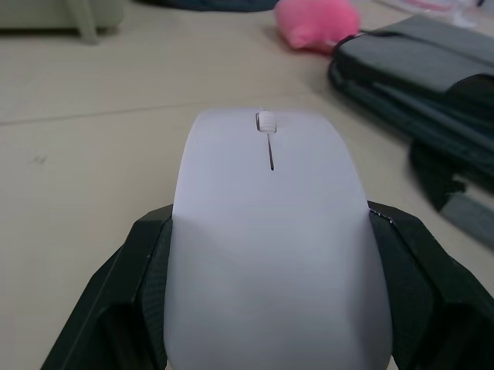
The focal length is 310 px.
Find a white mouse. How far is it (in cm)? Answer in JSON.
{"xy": [276, 285], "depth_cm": 7.2}
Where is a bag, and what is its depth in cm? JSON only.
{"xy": [419, 71], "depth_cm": 22.5}
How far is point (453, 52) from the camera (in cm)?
23.8
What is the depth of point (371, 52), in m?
0.25
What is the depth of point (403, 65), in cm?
23.2
